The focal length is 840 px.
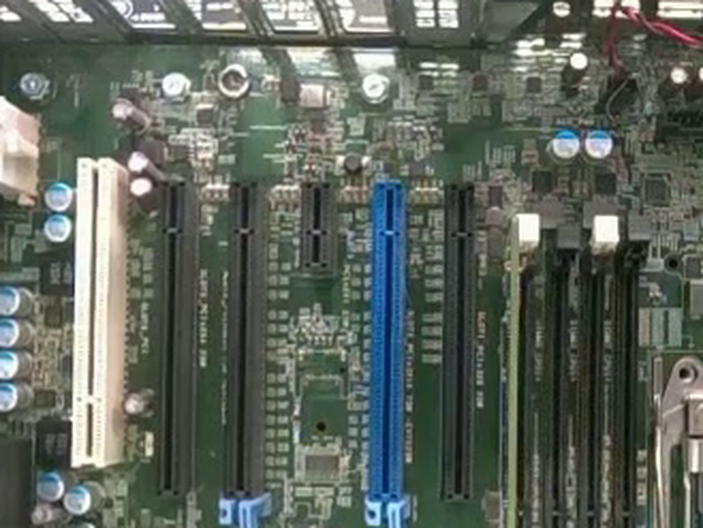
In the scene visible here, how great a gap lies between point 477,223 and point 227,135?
7.9 cm

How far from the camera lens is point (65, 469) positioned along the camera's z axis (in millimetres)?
253

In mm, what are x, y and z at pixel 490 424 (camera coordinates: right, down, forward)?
(41, 47, 242)

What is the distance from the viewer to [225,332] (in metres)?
0.25

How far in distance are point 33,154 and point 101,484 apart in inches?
3.83

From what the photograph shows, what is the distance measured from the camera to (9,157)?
251 millimetres

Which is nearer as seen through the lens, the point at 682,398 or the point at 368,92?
the point at 682,398

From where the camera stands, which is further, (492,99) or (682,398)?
(492,99)

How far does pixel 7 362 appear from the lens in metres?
0.25

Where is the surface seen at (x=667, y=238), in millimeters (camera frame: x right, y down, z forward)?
(94, -8, 243)

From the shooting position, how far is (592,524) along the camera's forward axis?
233 millimetres

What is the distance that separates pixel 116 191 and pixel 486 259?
10.8 cm

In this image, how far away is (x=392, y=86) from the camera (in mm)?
259

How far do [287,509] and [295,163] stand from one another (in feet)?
0.34

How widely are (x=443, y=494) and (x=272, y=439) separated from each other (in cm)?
5.3

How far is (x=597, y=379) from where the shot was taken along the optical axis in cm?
23.9

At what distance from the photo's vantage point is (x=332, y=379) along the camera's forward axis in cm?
25.0

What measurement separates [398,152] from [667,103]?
0.08 m

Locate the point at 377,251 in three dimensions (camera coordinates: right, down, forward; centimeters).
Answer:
(0.8, -0.3, 24.5)

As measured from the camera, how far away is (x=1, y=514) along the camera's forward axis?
238 mm

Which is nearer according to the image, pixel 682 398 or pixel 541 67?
pixel 682 398
